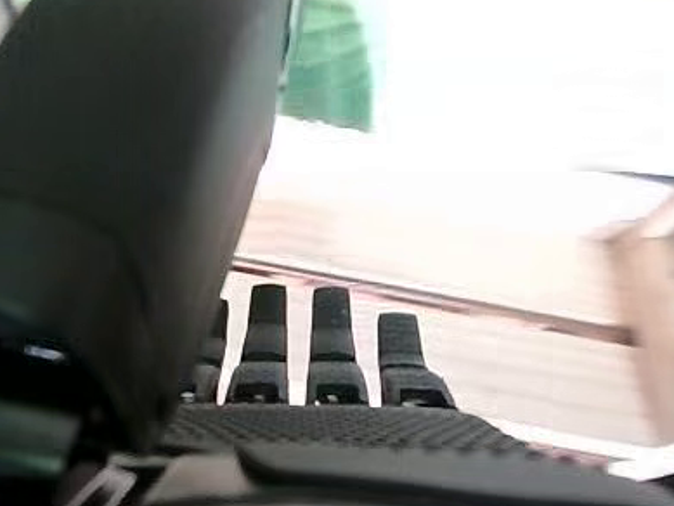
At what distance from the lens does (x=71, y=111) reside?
5.5 cm

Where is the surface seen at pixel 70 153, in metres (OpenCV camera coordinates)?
(-0.028, -0.010, 0.053)

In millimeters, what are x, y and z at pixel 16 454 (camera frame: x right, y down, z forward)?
(-30, 19, 48)

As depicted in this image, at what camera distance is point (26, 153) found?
52 mm

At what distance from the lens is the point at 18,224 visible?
0.048 m

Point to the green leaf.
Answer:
[349, 30]

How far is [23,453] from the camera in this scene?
0.157ft

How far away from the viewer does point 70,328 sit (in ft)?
0.154

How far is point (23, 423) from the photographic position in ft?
0.159

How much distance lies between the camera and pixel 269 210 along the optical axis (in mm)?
347

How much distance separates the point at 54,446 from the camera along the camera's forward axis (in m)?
0.049
